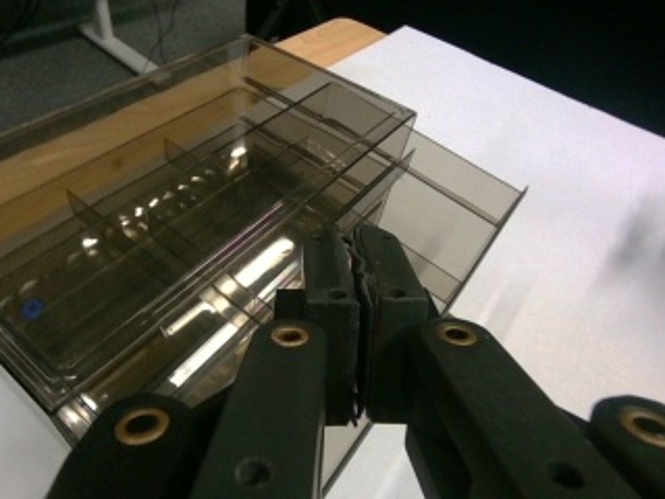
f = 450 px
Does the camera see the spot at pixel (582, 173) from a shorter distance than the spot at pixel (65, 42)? Yes.
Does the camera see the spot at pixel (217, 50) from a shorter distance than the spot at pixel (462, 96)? Yes.
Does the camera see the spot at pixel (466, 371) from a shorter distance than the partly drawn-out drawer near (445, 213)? Yes.
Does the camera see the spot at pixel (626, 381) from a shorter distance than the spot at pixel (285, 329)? No.
